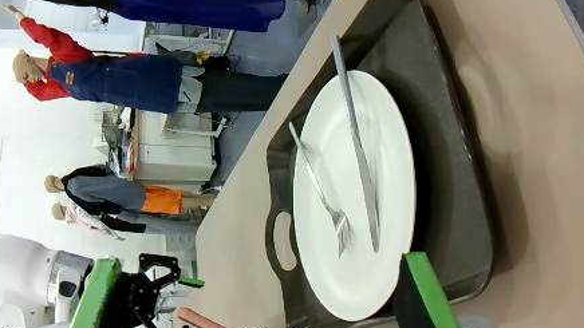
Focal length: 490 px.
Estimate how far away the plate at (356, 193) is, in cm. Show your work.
Physical span ≈ 25.0 cm
Edge pixels: (353, 71), (353, 320)
Span in pixels = 320 − 71 = 249 px
Distance from the camera = focal length × physical span / span in pixels = 490 × 25.0 / 249 = 49.2 cm
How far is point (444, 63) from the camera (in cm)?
36.2
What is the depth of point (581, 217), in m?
0.252
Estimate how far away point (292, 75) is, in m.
0.724
